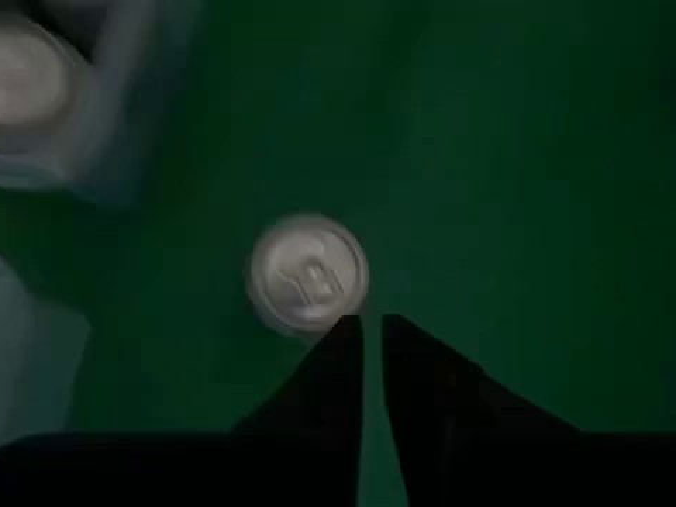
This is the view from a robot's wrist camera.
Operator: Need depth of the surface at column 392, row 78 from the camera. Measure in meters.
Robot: ~0.381 m
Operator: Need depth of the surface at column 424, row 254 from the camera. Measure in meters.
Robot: ~0.361 m
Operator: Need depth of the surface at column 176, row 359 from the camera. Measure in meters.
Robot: ~0.316 m
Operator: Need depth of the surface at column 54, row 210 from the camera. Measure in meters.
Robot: ~0.318 m
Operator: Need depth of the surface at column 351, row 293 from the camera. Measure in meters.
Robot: ~0.222 m
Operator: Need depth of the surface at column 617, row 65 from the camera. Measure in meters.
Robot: ~0.422 m
